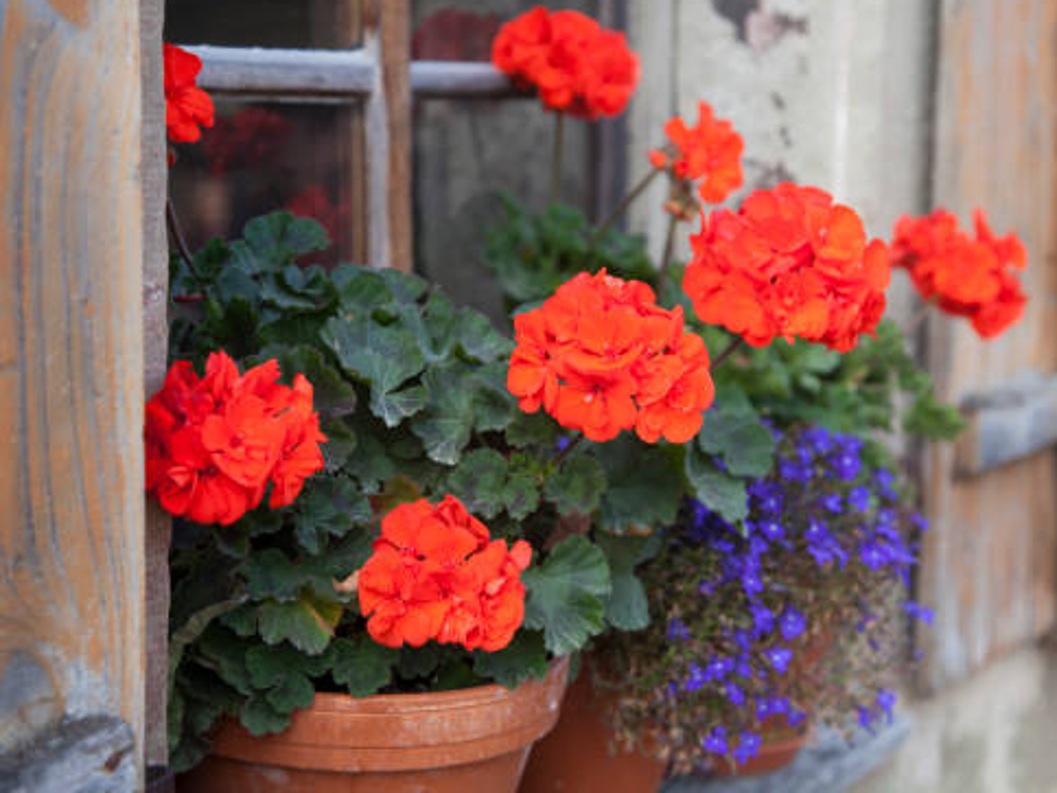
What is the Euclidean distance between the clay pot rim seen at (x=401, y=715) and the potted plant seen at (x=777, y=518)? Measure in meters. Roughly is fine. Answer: Approximately 0.3 m.
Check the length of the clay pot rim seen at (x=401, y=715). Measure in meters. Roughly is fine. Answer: Approximately 0.2 m.
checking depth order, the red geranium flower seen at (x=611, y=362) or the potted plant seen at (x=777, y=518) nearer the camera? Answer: The red geranium flower.
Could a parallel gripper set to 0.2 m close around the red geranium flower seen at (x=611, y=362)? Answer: Yes.
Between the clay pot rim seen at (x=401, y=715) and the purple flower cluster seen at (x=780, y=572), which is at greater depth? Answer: The purple flower cluster.
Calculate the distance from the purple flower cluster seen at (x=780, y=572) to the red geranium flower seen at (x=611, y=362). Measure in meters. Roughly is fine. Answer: Approximately 0.3 m.
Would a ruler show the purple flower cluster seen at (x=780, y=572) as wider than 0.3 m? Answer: No.
